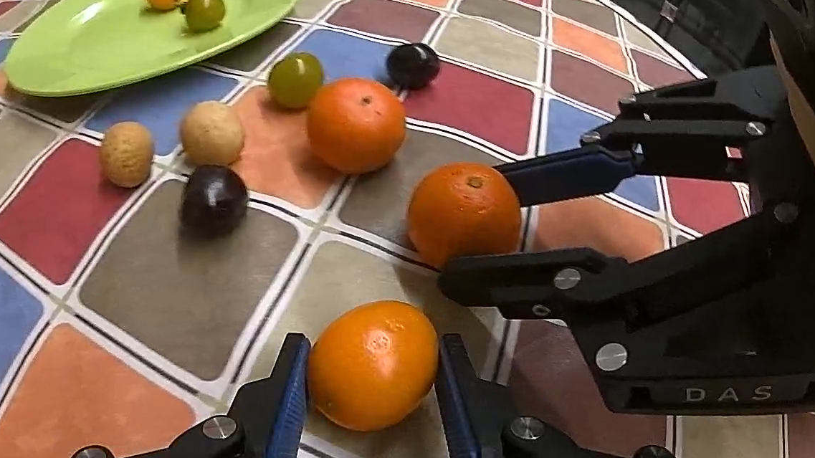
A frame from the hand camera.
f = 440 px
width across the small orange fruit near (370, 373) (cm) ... 3.3
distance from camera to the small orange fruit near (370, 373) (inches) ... 4.0
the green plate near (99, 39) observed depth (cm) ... 24.6
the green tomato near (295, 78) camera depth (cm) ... 19.4
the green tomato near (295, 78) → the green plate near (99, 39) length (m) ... 0.178
